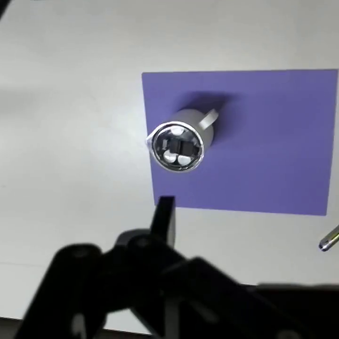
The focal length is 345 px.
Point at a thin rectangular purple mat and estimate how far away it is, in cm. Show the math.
Pixel: (265, 150)
Endpoints: (240, 70), (241, 210)
Size in pixels = sqrt((241 - 240)**2 + (210 - 70)**2) = 140 px
Real size ~ 25.7 cm
Distance from the camera = focal length * real size / size in pixels = 345 * 25.7 / 140 = 63.3 cm
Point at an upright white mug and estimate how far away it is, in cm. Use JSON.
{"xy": [183, 142], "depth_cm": 53.7}
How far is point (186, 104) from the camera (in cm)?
60.8
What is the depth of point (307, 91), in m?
0.564
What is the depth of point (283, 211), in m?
0.649
